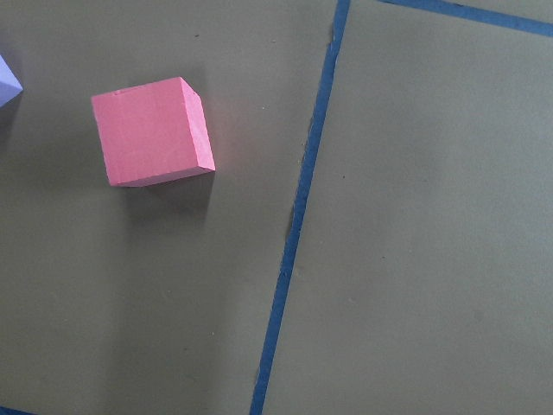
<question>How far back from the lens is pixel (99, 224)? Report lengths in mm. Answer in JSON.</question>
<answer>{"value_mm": 328}</answer>
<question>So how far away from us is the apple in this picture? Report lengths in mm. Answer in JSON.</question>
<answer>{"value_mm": null}</answer>
